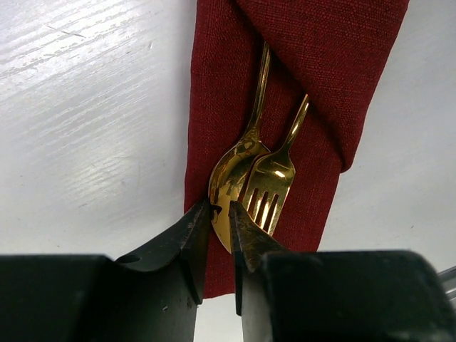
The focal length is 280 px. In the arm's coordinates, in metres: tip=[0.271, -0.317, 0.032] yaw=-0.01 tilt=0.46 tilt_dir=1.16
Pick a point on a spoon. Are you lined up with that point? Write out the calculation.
Spoon: at (231, 174)
Spot straight below the gripper: (219, 205)
Offset right in the image ≈ 0.007 m
Offset up in the image ≈ 0.018 m
Image right, in the arm's axes = (cos(yaw), sin(yaw)) = (cos(-0.01), sin(-0.01)) = (1.000, -0.010)
Image up, in the arm's axes = (-sin(yaw), cos(yaw)) = (0.010, 1.000)
Move = offset right * image right + offset up * image up = 0.007 * (1.000, -0.010) + 0.018 * (0.010, 1.000) = (0.007, 0.018) m
Target = tip + move = (0.271, -0.317) + (0.007, 0.018) = (0.278, -0.299) m
Length of the move = sqrt(0.007^2 + 0.018^2) = 0.019 m
Lined up (within 0.02 m)? 0.019 < 0.02, so yes
